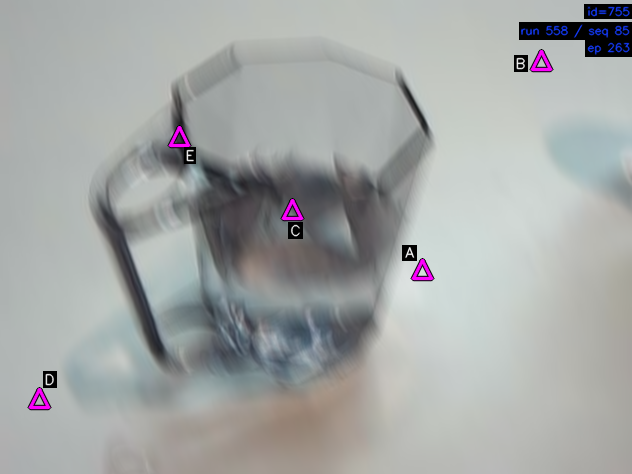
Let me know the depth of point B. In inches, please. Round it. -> Roughly 18 inches
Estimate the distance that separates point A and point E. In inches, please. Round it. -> Roughly 6 inches
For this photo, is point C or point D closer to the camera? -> Point C
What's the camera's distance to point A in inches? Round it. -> Roughly 12 inches
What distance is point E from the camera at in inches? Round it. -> Roughly 8 inches
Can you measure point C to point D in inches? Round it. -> Roughly 5 inches
